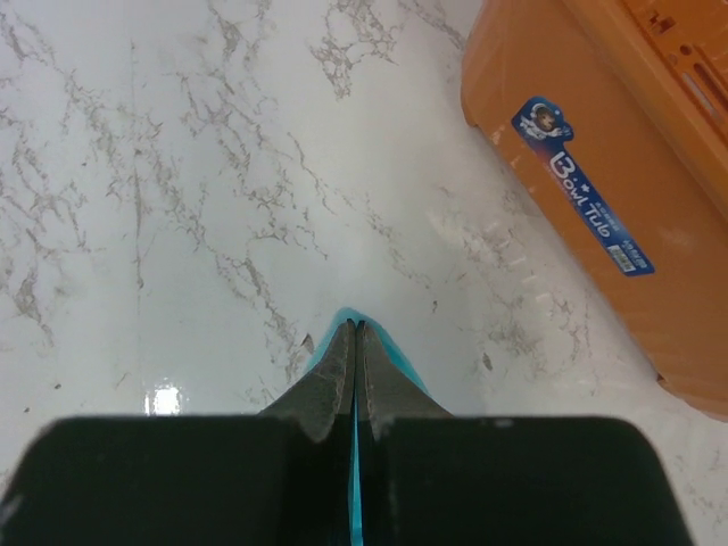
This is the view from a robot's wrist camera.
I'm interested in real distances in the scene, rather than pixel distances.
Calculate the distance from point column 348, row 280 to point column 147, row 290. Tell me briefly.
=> About 137 mm, straight-line.
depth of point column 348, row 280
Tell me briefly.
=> Around 317 mm.
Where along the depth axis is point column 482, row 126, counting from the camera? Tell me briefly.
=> It's 313 mm away.
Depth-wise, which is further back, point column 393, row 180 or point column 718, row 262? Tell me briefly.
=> That would be point column 393, row 180.
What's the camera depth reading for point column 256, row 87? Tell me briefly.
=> Maybe 329 mm.
